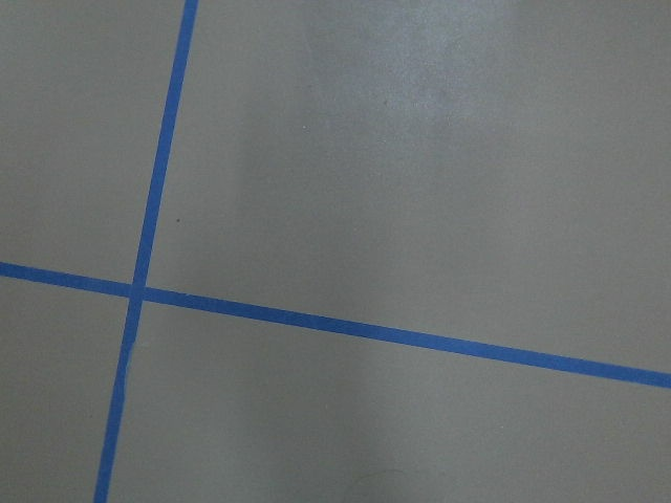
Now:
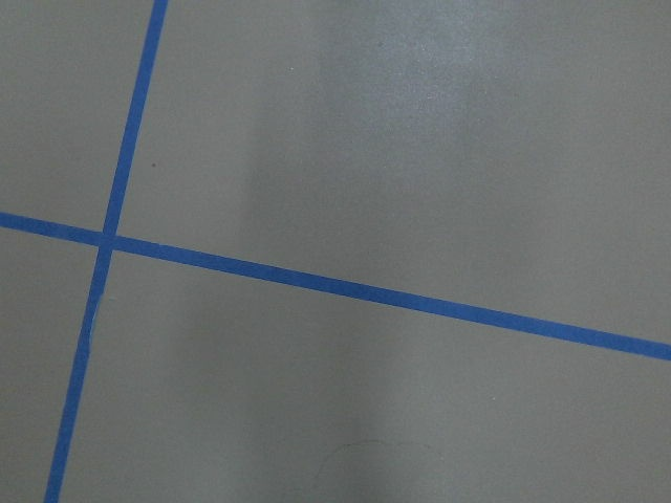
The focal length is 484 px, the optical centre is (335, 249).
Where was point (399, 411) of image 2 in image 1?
[411, 442]
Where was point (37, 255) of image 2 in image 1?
[73, 307]
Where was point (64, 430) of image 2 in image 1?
[103, 468]
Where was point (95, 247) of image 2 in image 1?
[127, 299]
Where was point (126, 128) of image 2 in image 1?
[151, 188]
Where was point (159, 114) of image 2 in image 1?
[182, 175]
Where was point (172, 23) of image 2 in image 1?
[190, 90]
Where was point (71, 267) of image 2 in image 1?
[105, 318]
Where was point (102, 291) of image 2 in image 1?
[134, 339]
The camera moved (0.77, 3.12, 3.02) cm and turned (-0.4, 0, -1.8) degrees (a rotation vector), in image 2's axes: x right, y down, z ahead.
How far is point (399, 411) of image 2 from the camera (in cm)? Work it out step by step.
Same point in image 1: (411, 442)
Lens distortion: small
Without the rotation = (411, 442) rotated by (0.4, 0, 1.8) degrees = (405, 440)
Parallax in y = 440 - 411 = 29 px
Pixels from centre = 440 - 249 = 191 px
Depth = (focal length * move down - pixels from centre * move ahead) / parallax = (484 * 3.12 - 191 * 3.02) / 29 = (1510.08 - 576.82) / 29 = 933.26 / 29 = 32.2 cm
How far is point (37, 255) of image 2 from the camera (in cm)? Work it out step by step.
Same point in image 1: (73, 307)
Lens distortion: small
Without the rotation = (73, 307) rotated by (0.4, 0, 1.8) degrees = (72, 295)
Parallax in y = 295 - 255 = 40 px
Pixels from centre = 295 - 249 = 46 px
Depth = (focal length * move down - pixels from centre * move ahead) / parallax = (484 * 3.12 - 46 * 3.02) / 40 = (1510.08 - 138.92) / 40 = 1371.16 / 40 = 34.3 cm
